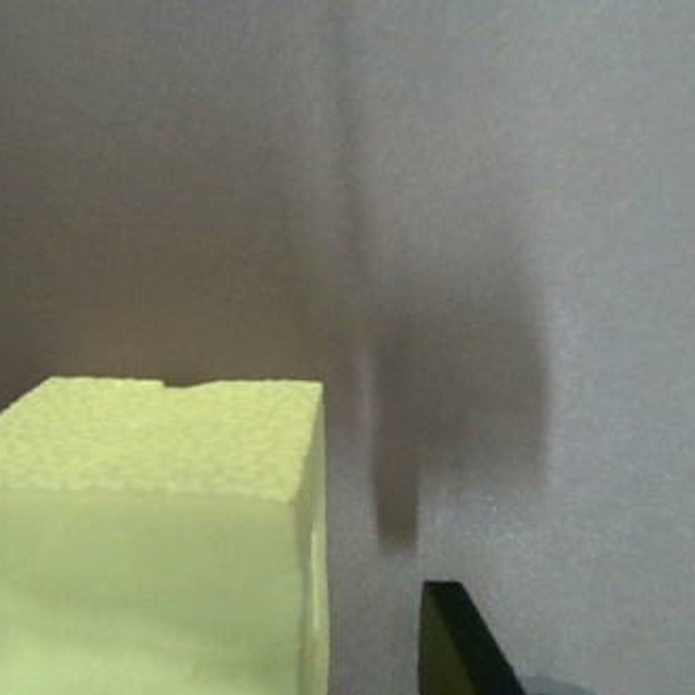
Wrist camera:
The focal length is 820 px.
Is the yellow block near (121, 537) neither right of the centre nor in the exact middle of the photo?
yes
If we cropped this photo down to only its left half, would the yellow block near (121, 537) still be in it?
yes
